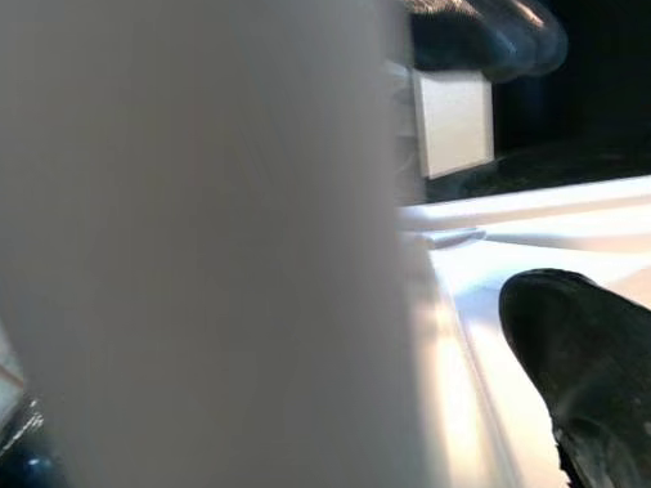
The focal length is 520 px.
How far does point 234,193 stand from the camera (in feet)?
0.19

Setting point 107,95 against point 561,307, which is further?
point 561,307

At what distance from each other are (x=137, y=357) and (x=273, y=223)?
2.2 centimetres

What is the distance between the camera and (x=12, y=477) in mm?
61

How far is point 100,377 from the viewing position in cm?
6.2

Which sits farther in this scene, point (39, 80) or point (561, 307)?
point (561, 307)

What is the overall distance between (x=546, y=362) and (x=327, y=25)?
0.191 ft

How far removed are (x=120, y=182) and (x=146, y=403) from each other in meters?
0.03

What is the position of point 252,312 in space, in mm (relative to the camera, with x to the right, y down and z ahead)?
(-9, 8, 62)

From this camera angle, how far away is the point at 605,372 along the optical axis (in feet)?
0.23

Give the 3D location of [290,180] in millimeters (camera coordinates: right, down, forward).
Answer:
(-4, -7, 61)

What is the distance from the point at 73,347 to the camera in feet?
0.20

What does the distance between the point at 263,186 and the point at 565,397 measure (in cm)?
5.1

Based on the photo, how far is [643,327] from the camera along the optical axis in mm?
66

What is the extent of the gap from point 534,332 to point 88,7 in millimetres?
75

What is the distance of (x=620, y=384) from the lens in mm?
66

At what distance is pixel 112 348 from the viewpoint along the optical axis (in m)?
0.06

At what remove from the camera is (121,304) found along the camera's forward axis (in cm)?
6.0

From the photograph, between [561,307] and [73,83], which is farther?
[561,307]

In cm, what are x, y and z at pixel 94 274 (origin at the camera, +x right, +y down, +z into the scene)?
(-2.7, 0.4, 6.0)
